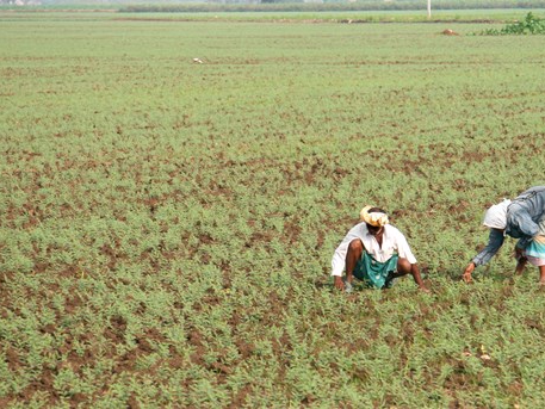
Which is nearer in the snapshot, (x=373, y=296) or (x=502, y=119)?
(x=373, y=296)

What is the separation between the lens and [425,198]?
24.0 m

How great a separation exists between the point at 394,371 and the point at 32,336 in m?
2.83

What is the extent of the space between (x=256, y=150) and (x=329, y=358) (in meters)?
18.8

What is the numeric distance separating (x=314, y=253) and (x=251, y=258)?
2.12 ft

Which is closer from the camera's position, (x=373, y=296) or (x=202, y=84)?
(x=373, y=296)

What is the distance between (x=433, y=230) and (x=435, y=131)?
49.2ft

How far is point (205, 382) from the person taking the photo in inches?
495

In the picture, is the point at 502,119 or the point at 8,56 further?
the point at 8,56

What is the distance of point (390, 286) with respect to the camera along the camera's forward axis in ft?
53.8

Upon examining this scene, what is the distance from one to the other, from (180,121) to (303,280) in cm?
2313

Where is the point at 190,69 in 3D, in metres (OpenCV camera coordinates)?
(-2.68, -4.38, 65.06)

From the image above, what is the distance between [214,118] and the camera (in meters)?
40.5

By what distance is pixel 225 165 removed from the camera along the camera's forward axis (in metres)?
29.4

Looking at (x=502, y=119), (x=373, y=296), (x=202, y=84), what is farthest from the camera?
(x=202, y=84)

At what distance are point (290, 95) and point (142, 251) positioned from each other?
2930 centimetres

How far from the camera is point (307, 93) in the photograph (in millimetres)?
49783

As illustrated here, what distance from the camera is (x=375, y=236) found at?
50.7 ft

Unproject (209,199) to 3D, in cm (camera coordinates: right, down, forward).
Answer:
(-77, -6, 2448)

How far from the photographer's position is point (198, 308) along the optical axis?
622 inches

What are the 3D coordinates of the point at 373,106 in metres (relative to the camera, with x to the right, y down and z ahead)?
(2.22, -2.14, 43.80)

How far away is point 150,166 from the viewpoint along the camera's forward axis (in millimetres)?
29309

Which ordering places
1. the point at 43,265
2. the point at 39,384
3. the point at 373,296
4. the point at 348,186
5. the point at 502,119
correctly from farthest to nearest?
the point at 502,119 > the point at 348,186 > the point at 43,265 > the point at 373,296 > the point at 39,384
